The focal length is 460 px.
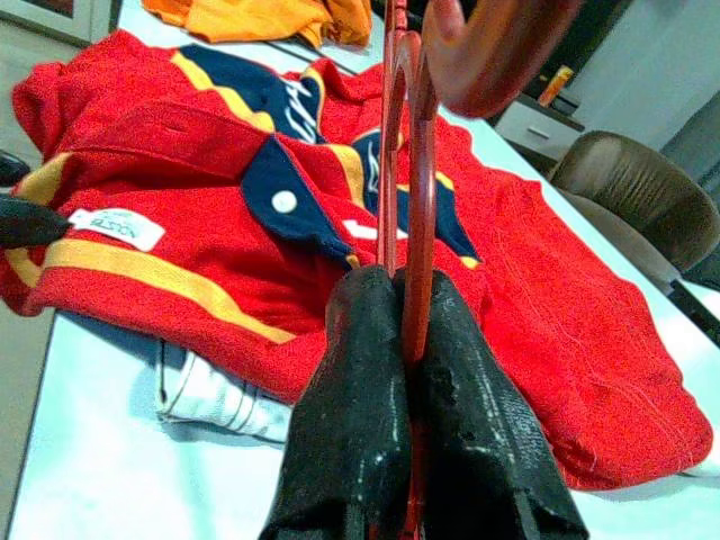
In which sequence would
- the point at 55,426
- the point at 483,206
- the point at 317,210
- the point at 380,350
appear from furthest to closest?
the point at 483,206
the point at 317,210
the point at 55,426
the point at 380,350

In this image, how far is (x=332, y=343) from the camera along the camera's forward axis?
71 millimetres

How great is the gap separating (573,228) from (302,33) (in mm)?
539

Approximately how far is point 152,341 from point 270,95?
0.258 m

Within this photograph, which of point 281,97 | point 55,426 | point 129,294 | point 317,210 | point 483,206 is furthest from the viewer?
point 483,206

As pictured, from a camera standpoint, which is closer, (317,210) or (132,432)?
(132,432)

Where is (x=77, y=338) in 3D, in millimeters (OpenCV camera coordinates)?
(-132, 33, 214)

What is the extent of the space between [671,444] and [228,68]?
1.577 ft

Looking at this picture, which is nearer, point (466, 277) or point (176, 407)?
point (176, 407)

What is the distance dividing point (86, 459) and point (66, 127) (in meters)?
0.275

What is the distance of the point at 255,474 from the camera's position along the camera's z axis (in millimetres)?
200

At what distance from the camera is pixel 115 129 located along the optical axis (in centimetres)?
27.0

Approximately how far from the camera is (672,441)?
30.5cm

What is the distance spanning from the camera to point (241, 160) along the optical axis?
29.3 centimetres

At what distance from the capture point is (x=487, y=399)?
6.1 centimetres

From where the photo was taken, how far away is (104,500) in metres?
0.170

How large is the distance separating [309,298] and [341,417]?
193 millimetres

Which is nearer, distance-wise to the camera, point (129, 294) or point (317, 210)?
point (129, 294)

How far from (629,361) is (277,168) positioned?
12.69 inches

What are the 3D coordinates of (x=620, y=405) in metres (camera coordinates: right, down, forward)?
(0.180, 0.095, 0.316)

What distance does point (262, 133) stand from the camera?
0.292 meters

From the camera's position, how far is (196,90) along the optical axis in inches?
15.32

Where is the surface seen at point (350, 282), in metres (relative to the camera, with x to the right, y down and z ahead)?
(-0.002, 0.003, 0.083)
